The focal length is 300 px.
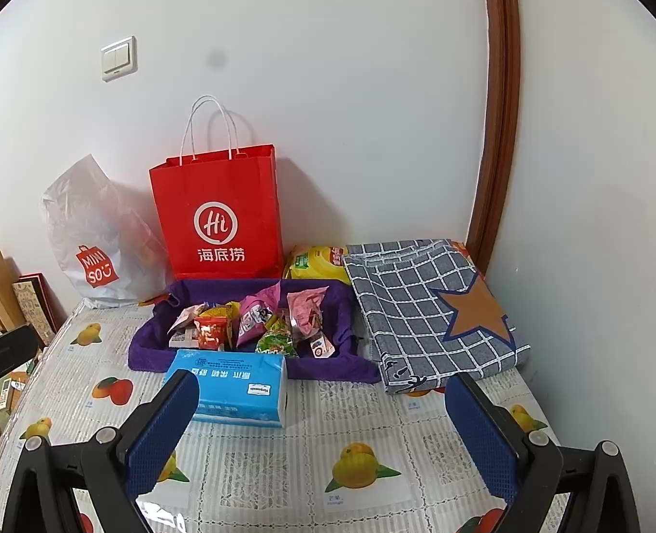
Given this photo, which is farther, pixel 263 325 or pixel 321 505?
pixel 263 325

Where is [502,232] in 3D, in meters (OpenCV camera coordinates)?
(0.404, -0.085, 0.603)

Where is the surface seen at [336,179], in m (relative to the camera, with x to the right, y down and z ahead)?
(0.018, -0.181, 0.601)

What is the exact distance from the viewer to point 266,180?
46.7 cm

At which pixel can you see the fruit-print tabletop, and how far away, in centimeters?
[364, 467], 28.3 centimeters

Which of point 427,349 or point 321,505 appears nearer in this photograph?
point 321,505

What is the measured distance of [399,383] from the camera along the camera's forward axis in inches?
14.05

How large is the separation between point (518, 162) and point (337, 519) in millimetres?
686

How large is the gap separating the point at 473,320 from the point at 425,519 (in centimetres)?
33.6

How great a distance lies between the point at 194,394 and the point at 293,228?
571mm

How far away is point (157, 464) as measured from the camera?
0.197 feet

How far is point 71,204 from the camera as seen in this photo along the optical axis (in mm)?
369

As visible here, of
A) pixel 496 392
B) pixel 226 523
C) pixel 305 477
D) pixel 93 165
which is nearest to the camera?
pixel 226 523

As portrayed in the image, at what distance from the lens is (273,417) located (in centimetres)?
30.8

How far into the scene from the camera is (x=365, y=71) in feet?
1.593

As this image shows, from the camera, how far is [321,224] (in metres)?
0.649

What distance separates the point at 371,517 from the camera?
0.741 ft

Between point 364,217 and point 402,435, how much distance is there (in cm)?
45.7
